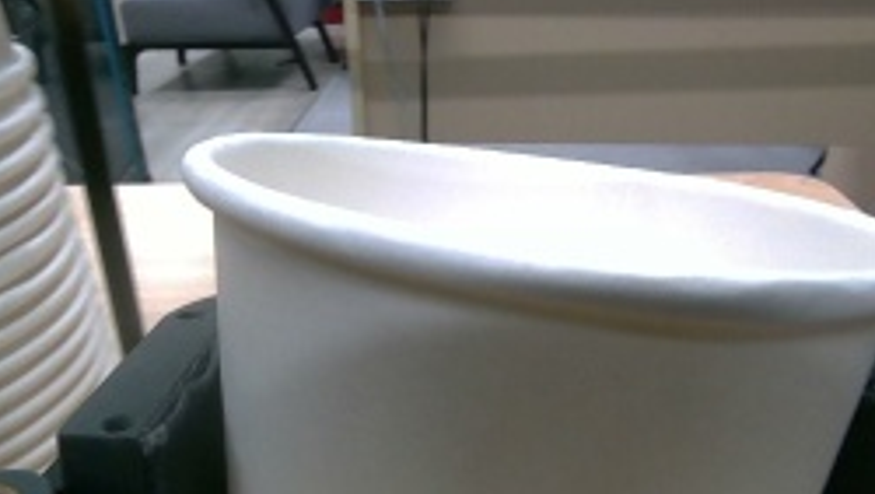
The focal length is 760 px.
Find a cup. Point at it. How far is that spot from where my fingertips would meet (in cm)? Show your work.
Where the fingertips would meet: at (502, 345), depth ≈ 11.2 cm
Cup: at (551, 345), depth ≈ 5.2 cm
Ahead = object depth − fingertip depth = 5.2 − 11.2 = -6.0 cm
Right of the fingertips ≈ -0.1 cm
Down from the fingertips ≈ -0.4 cm
Distance = √(ahead² + right² + down²) = √((-6.0)² + (-0.1)² + (-0.4)²) = 6.0 cm
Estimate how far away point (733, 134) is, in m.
1.469
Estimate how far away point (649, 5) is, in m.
1.349
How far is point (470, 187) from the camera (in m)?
0.125
